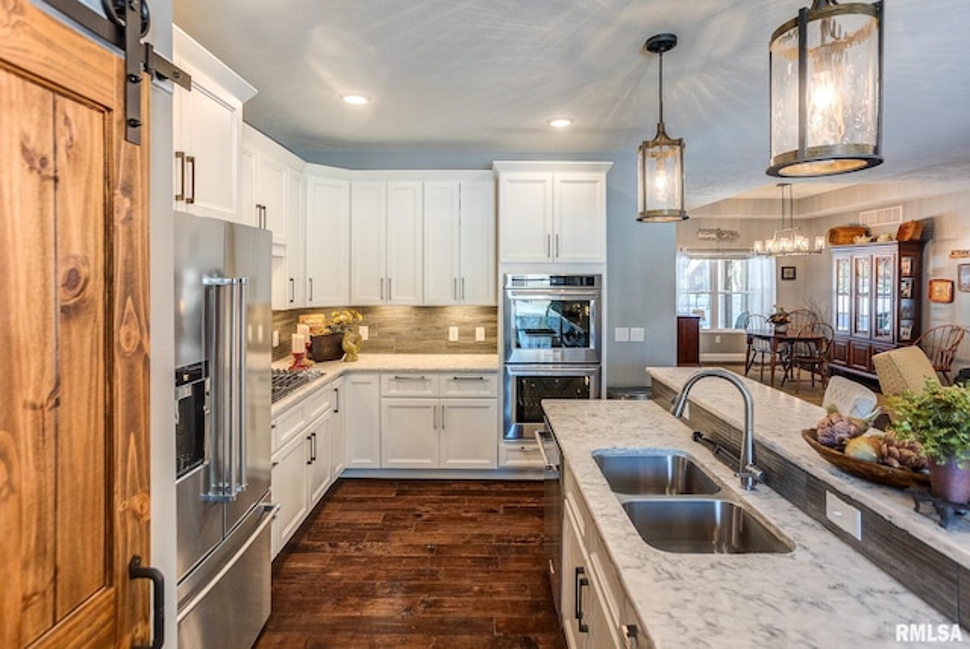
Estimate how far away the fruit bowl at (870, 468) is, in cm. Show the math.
Opposite edges: (800, 433), (929, 485)
Actual size ≈ 33.7 cm
Size in pixels = √((929 − 800)² + (485 − 433)²) = 139 px
Focal length ≈ 540 px
Distance from the camera = focal length × actual size / size in pixels = 540 × 33.7 / 139 = 130.9 cm
